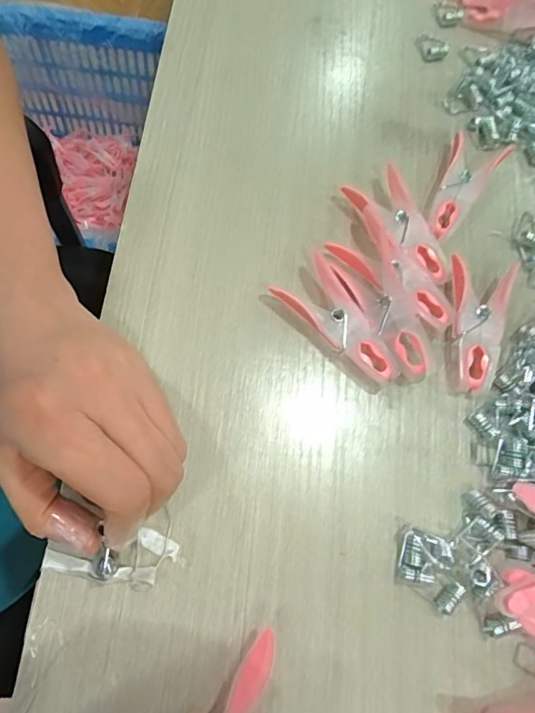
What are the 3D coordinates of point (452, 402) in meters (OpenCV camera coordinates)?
(0.095, 0.025, 0.260)

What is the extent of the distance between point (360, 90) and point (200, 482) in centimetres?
27.8

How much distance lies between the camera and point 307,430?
239 mm

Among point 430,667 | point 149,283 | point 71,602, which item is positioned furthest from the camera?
point 149,283

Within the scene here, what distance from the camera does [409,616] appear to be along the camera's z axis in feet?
0.710

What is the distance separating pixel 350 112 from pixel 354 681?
323 mm

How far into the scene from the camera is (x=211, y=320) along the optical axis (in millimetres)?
252

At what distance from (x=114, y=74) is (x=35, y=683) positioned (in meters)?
0.924

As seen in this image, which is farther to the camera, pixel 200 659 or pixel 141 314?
pixel 141 314

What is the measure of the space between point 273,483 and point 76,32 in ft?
2.789

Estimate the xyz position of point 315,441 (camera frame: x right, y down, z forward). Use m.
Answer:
(0.022, 0.044, 0.238)

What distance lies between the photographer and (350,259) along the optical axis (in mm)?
267

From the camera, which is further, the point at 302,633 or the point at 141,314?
the point at 141,314

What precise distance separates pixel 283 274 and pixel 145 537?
6.30 inches

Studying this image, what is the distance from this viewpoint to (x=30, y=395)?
14.3 cm

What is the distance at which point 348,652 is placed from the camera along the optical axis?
207 mm

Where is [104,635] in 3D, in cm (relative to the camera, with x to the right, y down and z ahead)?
(-7.2, 12.2, 18.7)

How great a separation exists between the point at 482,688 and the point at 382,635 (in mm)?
48

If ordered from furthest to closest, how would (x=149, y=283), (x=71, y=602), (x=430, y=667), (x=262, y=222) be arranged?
(x=262, y=222) → (x=149, y=283) → (x=430, y=667) → (x=71, y=602)

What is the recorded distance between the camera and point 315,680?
0.659 ft

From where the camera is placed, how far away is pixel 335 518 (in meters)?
0.226

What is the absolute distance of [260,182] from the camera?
0.291m

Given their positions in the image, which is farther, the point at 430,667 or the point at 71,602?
the point at 430,667
